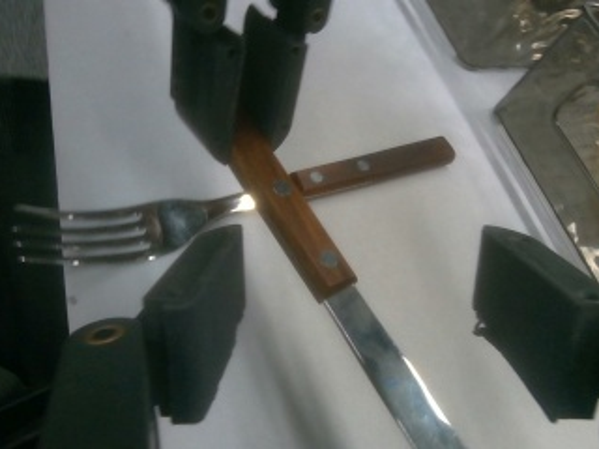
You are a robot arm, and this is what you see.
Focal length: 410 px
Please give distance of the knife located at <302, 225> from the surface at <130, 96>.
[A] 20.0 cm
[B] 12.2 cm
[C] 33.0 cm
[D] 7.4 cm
[B]

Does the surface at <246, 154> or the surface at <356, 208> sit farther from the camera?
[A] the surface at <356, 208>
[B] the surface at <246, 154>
[A]

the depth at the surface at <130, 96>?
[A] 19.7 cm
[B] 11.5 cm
[A]

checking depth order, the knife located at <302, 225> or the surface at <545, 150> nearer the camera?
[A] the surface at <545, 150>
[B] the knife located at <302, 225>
[B]

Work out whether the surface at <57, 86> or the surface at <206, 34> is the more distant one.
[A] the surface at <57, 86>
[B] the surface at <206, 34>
[A]

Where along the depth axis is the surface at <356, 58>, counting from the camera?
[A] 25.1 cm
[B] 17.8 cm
[A]

